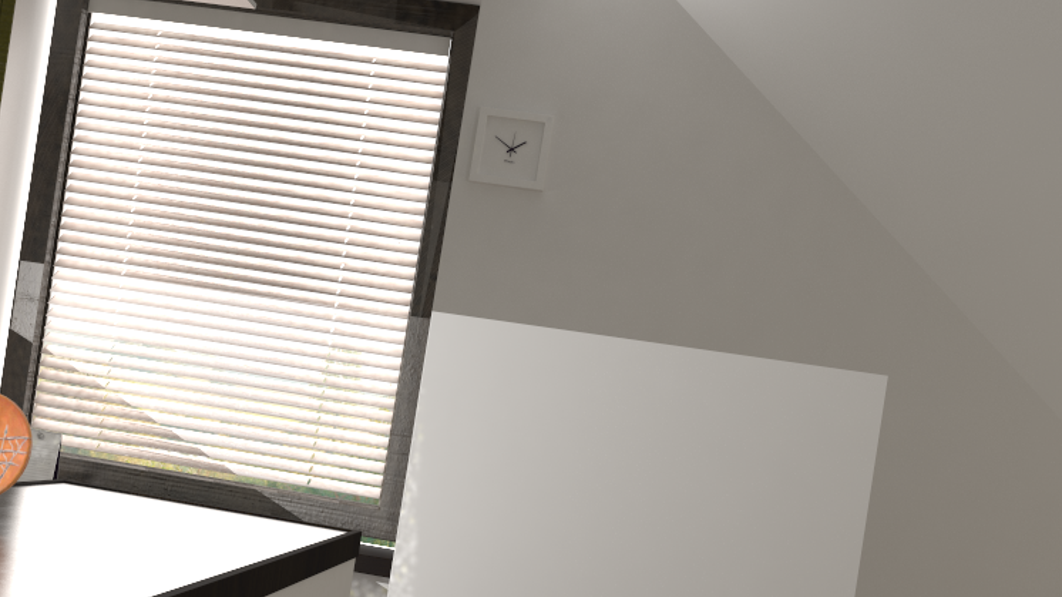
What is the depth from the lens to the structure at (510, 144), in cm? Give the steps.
Opposite edges: (474, 143), (548, 154)
Real span across the line of sight ≈ 18.2 cm
Span in the image = sqrt((548 - 474)^2 + (154 - 143)^2) = 75 px
Focal length ≈ 1260 px
Distance from the camera = focal length * real span / span in the image = 1260 * 18.2 / 75 = 305.8 cm
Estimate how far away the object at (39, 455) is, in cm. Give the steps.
Opposite edges: (46, 430), (33, 482)
Real span across the line of sight ≈ 14.4 cm
Span in the image = sqrt((46 - 33)^2 + (482 - 430)^2) = 54 px
Distance from the camera = focal length * real span / span in the image = 1260 * 14.4 / 54 = 336.0 cm
